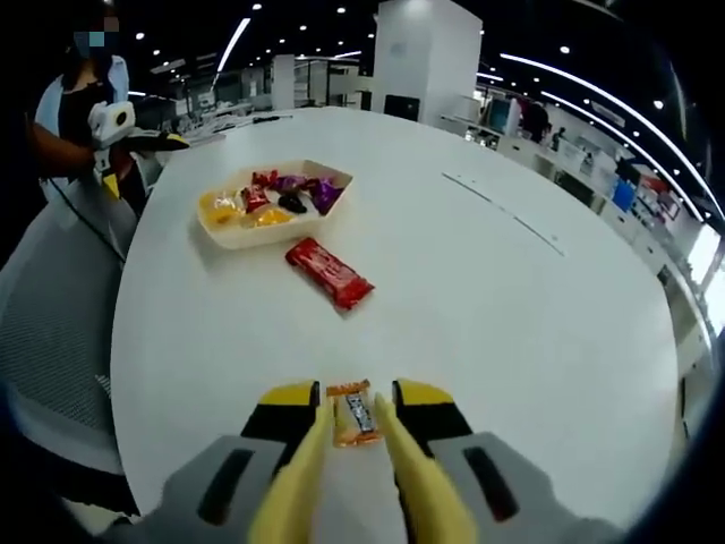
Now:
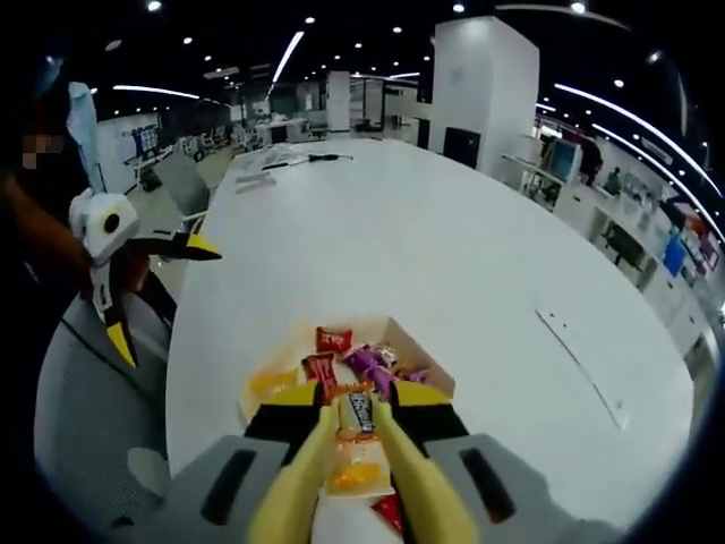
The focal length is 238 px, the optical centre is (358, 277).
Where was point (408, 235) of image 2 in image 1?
[331, 144]
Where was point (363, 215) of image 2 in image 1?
[296, 140]
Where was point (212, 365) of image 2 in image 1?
[172, 219]
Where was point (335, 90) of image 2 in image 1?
[280, 72]
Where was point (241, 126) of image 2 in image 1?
[188, 117]
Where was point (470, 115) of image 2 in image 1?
[410, 82]
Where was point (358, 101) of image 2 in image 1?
[303, 83]
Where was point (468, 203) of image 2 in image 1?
[390, 132]
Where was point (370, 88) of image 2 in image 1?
[315, 70]
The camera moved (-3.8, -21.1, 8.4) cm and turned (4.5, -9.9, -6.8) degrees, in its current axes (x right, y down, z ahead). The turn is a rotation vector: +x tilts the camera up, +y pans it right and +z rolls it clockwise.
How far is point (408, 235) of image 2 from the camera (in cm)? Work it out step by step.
Same point in image 1: (331, 144)
Lens distortion: too large to triangulate
Depth ≈ 49.0 cm
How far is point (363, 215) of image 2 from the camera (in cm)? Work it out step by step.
Same point in image 1: (296, 140)
Lens distortion: too large to triangulate
Depth ≈ 55.0 cm
